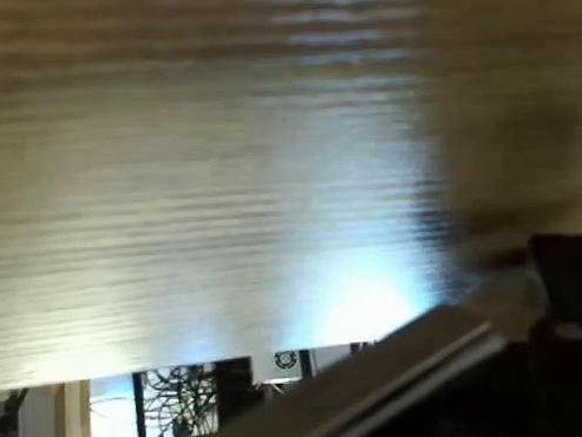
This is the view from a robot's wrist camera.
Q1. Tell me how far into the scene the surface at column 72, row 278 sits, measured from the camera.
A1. 15cm

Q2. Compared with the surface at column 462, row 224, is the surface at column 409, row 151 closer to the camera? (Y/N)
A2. Y

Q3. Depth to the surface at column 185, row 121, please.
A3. 11cm

